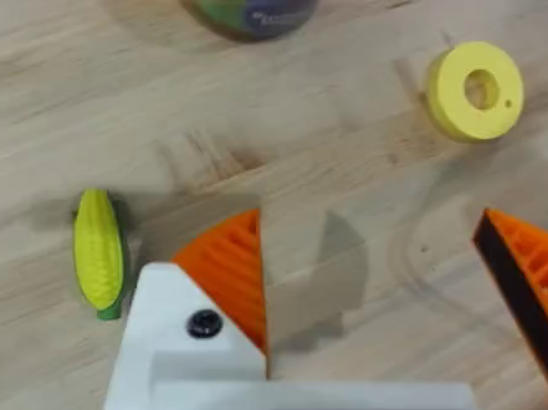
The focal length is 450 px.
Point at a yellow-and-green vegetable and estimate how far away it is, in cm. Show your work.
Pixel: (98, 249)
Endpoints: (100, 189), (100, 318)
Apparent span = 318 - 189 = 129 px
True span: about 9.3 cm
Depth = focal length * true span / apparent span = 450 * 9.3 / 129 = 32.4 cm
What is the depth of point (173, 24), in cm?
38.7
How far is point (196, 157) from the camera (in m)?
0.374
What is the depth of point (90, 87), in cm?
36.3
